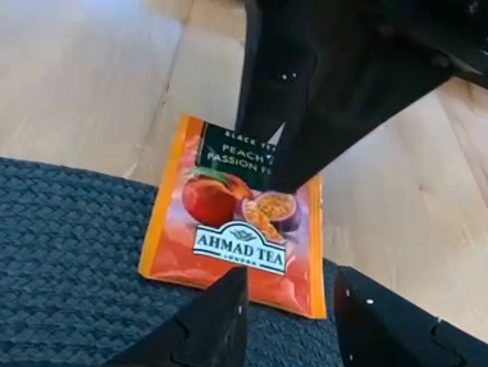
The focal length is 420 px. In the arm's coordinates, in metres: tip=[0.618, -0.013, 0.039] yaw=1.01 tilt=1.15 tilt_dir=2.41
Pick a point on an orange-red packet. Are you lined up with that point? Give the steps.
Orange-red packet: at (226, 223)
Going straight down, the gripper lands at: (246, 340)
Gap right in the image: about -0.010 m
Gap up in the image: about 0.041 m
Image right, in the arm's axes = (cos(yaw), sin(yaw)) = (cos(1.01), sin(1.01)) = (0.532, 0.847)
Image up, in the arm's axes = (-sin(yaw), cos(yaw)) = (-0.847, 0.532)
Move = gap right * image right + gap up * image up = -0.010 * (0.532, 0.847) + 0.041 * (-0.847, 0.532) = (-0.040, 0.013) m
New position = tip + move = (0.618, -0.013) + (-0.040, 0.013) = (0.578, 0.000) m
Distance to move = sqrt((-0.040)^2 + 0.013^2) = 0.042 m
Lined up (within 0.02 m)? 0.042 >= 0.02, so no
